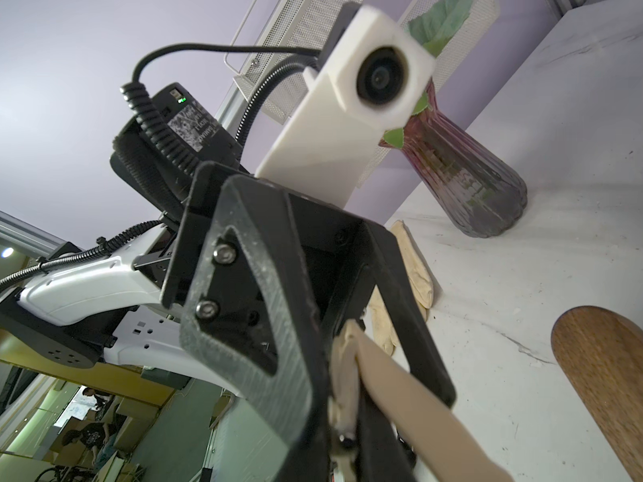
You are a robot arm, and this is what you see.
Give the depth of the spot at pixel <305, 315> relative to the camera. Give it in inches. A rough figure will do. Its depth is about 3 in.
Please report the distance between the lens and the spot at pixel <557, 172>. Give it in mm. It's about 326 mm away.
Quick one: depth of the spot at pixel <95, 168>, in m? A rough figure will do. I'd estimate 0.59 m.
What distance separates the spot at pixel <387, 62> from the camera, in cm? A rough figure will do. About 11 cm from the camera.
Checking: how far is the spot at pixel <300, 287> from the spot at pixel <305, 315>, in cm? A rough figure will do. Somewhere around 1 cm.
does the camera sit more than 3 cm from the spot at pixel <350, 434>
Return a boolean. True
